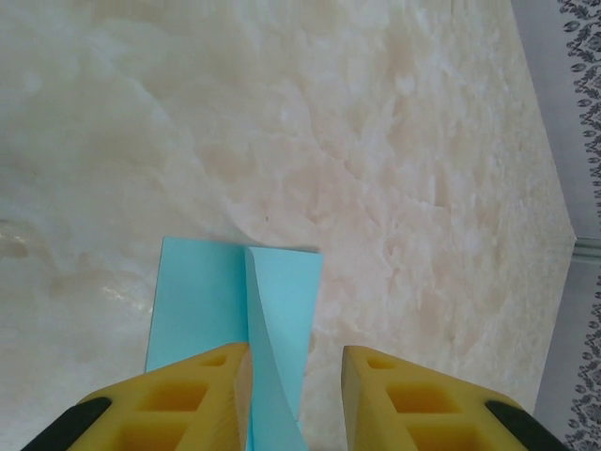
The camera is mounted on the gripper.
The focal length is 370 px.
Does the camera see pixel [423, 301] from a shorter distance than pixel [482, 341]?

yes

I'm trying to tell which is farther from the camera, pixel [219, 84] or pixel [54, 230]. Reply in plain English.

Pixel [219, 84] lies farther out.

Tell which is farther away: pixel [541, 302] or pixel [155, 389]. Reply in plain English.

The more distant is pixel [541, 302].

